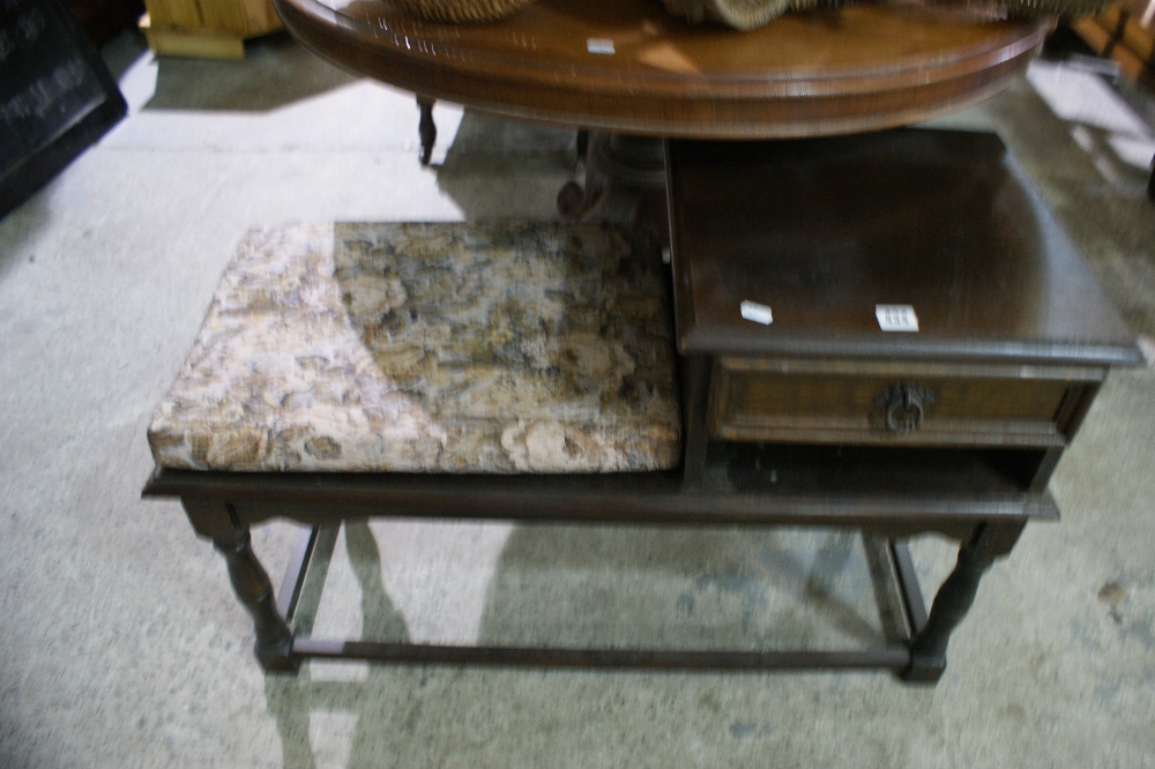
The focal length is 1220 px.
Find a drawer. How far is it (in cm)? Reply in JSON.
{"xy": [898, 402], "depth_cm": 104.5}
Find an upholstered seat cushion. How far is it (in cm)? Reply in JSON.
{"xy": [431, 353], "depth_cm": 118.1}
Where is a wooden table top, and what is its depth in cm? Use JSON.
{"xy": [878, 254], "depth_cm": 108.3}
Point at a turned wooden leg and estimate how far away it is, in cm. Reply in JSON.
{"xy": [247, 582], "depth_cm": 125.5}
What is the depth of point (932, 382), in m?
1.039
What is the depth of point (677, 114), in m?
0.978
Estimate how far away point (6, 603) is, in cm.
144.2
